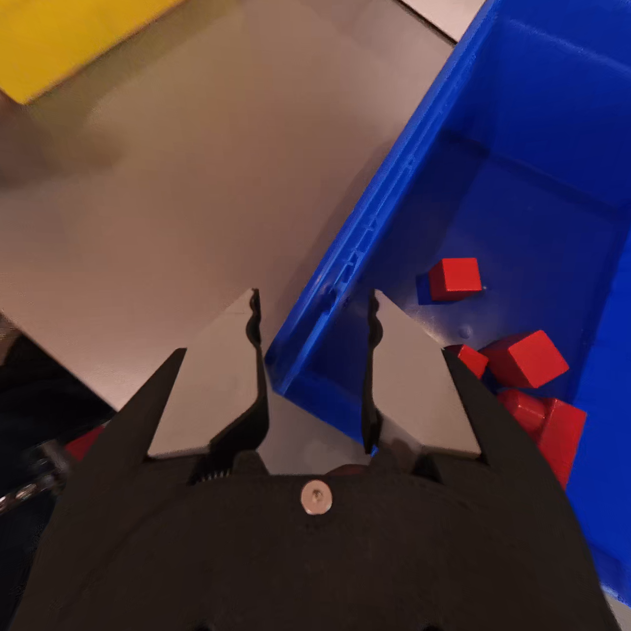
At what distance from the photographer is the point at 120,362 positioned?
0.649 feet

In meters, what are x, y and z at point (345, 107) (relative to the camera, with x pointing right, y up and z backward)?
(0.029, 0.202, -0.257)

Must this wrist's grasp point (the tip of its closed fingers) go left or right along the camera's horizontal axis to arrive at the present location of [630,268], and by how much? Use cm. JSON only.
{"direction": "right", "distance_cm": 25.2}

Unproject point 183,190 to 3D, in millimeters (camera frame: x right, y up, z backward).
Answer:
(-116, 110, -232)

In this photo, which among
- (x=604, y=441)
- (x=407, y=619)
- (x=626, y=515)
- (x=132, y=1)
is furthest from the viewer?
(x=132, y=1)

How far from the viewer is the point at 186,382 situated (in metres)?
0.078

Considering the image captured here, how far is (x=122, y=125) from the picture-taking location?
24.6cm

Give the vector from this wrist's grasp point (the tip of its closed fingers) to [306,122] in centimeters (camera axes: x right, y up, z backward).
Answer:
(-0.9, 16.9, -9.9)

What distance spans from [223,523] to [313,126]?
0.298 meters

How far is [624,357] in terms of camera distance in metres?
0.181

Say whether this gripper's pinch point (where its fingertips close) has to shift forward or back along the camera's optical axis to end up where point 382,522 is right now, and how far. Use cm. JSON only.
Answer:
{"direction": "back", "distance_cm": 10.6}

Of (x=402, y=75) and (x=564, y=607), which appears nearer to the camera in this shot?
(x=564, y=607)

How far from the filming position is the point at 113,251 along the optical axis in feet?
0.715

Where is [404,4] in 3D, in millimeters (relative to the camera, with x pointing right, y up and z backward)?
(97, 342, -290)

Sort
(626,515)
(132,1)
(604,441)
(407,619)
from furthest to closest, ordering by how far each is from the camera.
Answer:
1. (132,1)
2. (604,441)
3. (626,515)
4. (407,619)

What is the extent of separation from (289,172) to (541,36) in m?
0.194

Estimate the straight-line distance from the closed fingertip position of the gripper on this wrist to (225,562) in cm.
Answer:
12.4

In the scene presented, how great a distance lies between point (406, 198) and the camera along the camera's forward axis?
234 mm

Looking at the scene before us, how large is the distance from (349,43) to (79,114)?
274 mm

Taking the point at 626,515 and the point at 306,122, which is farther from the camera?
the point at 306,122

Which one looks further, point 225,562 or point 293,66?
point 293,66

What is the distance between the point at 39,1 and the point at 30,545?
1.361 ft

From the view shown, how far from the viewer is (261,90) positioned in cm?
25.9

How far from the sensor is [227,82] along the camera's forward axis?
260mm

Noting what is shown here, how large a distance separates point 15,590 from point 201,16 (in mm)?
525

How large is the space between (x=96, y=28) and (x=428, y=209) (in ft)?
1.120

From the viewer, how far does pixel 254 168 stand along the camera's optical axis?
0.239 m
